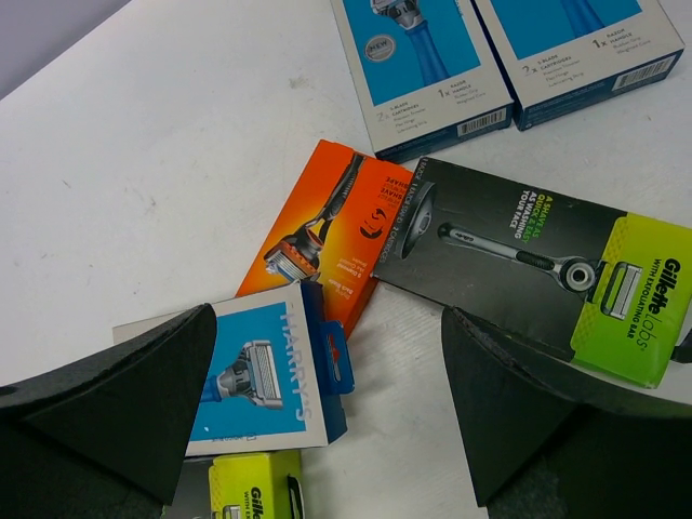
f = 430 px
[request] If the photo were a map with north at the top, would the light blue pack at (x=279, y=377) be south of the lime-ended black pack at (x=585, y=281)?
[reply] yes
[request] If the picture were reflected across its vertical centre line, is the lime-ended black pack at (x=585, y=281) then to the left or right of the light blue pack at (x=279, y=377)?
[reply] left
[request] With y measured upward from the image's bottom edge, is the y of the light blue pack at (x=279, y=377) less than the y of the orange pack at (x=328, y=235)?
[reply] yes
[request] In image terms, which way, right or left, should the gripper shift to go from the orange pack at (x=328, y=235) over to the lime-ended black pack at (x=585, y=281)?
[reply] right
